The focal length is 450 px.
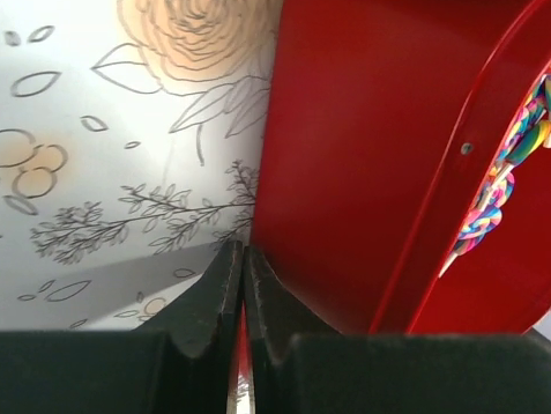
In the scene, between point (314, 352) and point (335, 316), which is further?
point (335, 316)

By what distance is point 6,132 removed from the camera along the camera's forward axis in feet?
0.274

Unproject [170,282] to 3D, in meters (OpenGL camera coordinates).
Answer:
(-0.033, -0.024, -0.140)

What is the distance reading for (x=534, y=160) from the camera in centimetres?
25.4

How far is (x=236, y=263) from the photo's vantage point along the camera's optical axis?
0.123m

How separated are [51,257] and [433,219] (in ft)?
0.288

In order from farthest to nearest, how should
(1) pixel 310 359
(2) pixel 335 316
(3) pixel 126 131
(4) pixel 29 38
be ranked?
1. (2) pixel 335 316
2. (3) pixel 126 131
3. (4) pixel 29 38
4. (1) pixel 310 359

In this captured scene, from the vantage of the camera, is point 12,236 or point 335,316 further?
point 335,316

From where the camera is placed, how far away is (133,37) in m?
0.089

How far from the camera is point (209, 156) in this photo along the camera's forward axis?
0.395 ft

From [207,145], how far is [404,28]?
0.184 ft

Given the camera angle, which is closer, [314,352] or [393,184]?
[314,352]

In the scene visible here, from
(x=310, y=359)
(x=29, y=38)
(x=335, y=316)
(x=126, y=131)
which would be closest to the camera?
(x=310, y=359)

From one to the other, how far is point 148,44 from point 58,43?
0.018 metres

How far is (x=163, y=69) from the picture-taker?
0.098 metres

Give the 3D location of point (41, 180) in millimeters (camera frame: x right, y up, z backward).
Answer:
(-50, 6, -94)

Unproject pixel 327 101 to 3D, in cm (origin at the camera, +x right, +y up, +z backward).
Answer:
(1.2, 2.4, -10.3)

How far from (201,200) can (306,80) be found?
4.5 centimetres

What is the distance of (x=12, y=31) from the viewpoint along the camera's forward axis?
2.95 inches

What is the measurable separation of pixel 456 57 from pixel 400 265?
46 mm

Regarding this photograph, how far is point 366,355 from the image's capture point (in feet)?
0.110

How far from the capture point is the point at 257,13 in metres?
0.104

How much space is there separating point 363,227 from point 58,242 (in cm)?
7.3
